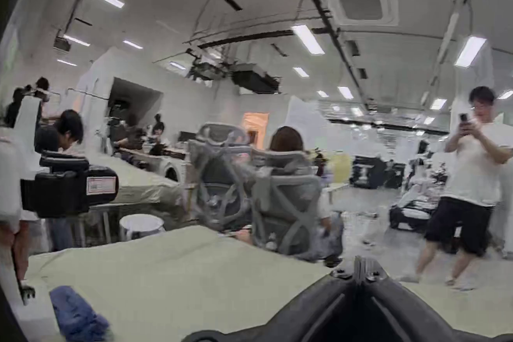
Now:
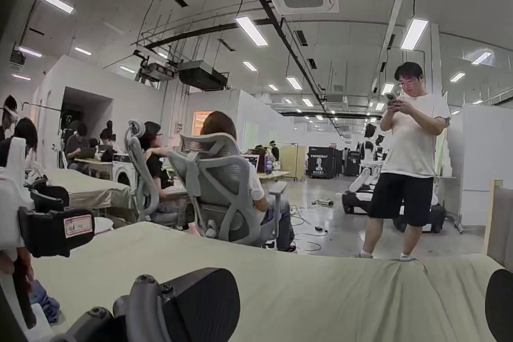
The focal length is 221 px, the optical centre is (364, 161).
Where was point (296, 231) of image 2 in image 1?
[345, 244]
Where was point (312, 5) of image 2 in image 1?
[372, 18]
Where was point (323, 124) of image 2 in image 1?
[367, 133]
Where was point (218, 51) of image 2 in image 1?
[271, 56]
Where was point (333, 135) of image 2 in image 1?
[377, 144]
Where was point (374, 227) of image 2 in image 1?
[428, 249]
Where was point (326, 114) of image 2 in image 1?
[373, 124]
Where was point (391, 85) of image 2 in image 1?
[442, 101]
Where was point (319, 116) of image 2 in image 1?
[366, 125]
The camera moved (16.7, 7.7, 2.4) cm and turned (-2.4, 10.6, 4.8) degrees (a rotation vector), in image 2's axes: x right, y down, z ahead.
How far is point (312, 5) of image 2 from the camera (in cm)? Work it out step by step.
Same point in image 1: (372, 18)
Lens distortion: too large to triangulate
Depth ≈ 277.0 cm
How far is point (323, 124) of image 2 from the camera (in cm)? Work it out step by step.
Same point in image 1: (367, 133)
Lens distortion: small
Corrected for the turn = (367, 133) rotated by (2.4, -10.6, -4.8) degrees = (323, 125)
Shift in y = 125 − 124 = 1 px, too small to triangulate
Depth ≈ 784.7 cm
